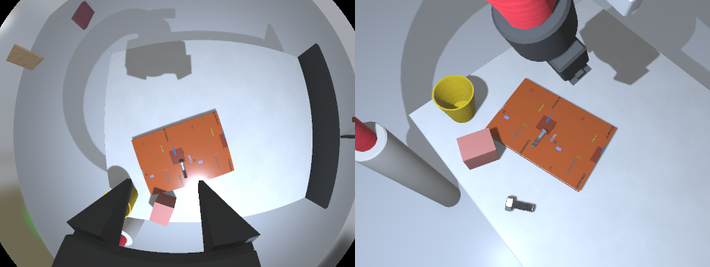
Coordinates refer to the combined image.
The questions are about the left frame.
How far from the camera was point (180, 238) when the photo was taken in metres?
0.925

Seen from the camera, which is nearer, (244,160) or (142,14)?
(244,160)

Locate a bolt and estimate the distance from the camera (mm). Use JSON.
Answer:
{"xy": [183, 168], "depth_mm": 307}

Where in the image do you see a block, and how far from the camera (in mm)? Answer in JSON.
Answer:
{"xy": [162, 209], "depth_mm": 274}

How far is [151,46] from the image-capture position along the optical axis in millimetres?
343

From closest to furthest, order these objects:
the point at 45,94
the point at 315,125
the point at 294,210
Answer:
the point at 315,125, the point at 294,210, the point at 45,94

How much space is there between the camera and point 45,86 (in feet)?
3.713

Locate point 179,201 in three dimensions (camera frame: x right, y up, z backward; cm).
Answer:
(0.4, -19.3, -32.9)

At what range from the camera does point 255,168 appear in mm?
311

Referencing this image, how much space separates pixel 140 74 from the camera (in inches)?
13.53

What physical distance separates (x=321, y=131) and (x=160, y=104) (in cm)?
57.3

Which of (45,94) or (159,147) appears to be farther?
(45,94)

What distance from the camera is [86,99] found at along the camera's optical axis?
1.024 meters

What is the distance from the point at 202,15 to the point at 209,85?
4.132 ft

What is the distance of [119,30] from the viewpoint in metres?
1.010

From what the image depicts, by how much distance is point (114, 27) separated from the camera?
3.347ft

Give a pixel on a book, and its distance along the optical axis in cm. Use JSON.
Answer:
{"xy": [186, 146], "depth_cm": 31.7}

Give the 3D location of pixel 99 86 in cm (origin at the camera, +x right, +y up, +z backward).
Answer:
(-74.8, 45.3, -101.2)

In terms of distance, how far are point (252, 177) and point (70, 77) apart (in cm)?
184.9

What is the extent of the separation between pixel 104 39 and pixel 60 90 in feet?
2.751
